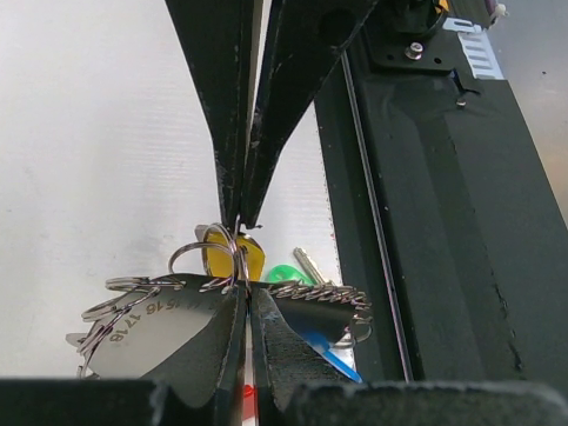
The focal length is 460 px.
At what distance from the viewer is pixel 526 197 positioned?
0.334 metres

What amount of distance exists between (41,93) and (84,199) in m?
0.086

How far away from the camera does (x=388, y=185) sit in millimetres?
317

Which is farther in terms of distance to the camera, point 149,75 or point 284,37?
point 149,75

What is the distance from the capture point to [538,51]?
42.0 centimetres

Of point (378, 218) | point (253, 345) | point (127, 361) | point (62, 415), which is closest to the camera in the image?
point (62, 415)

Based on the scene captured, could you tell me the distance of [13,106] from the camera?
0.287m

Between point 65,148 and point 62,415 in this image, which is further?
point 65,148

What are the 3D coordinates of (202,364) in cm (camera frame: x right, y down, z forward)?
(-1.5, 2.9, 8.5)

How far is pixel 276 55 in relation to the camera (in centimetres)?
10.5

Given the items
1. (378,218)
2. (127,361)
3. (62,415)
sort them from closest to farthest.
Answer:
(62,415), (127,361), (378,218)

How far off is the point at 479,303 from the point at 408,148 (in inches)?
4.58

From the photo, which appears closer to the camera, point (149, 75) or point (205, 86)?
point (205, 86)

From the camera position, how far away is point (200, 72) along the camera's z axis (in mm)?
110

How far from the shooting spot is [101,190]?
10.70 inches

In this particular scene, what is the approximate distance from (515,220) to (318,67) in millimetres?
263

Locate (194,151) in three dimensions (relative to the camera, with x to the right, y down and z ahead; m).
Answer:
(-0.058, -0.040, 0.299)

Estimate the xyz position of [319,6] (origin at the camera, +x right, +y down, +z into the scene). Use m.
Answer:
(0.007, -0.041, 0.095)

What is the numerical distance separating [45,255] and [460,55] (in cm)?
34.8

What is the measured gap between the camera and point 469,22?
0.427m

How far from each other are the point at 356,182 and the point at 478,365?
13.6 cm

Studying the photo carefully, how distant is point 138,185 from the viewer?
0.913 ft

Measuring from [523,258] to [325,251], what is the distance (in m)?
0.133
